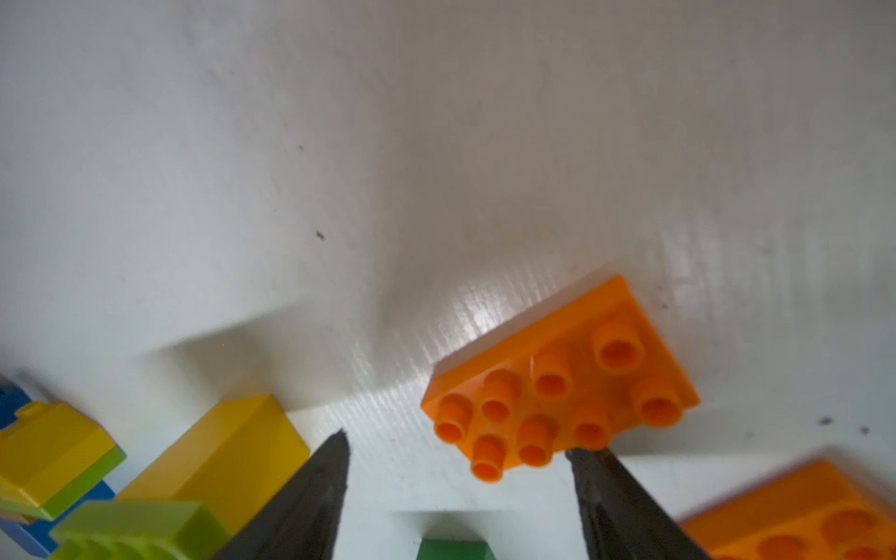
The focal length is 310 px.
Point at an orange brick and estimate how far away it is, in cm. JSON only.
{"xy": [583, 378], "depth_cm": 7.6}
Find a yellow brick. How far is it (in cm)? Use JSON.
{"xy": [241, 451], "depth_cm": 10.7}
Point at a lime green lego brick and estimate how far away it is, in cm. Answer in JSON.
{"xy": [107, 529], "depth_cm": 8.7}
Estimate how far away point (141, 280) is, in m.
0.110
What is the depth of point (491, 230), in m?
0.078
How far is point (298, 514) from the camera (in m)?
0.071
